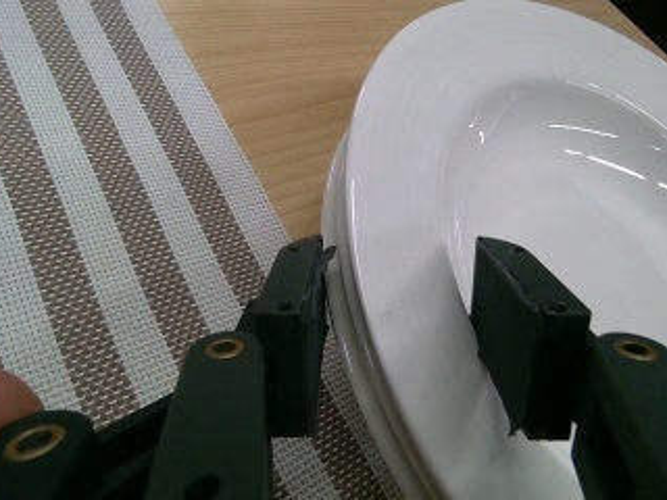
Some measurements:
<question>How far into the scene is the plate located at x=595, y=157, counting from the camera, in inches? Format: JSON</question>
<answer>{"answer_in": 6.9}</answer>
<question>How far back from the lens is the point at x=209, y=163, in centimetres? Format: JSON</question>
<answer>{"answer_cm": 16.0}</answer>
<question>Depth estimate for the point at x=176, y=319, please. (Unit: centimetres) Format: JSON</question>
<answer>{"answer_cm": 12.8}</answer>
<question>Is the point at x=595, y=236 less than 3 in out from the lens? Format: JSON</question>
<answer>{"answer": false}</answer>
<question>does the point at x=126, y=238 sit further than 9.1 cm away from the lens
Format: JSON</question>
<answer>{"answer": true}</answer>
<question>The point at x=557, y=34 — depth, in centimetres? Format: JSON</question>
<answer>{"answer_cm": 17.0}</answer>
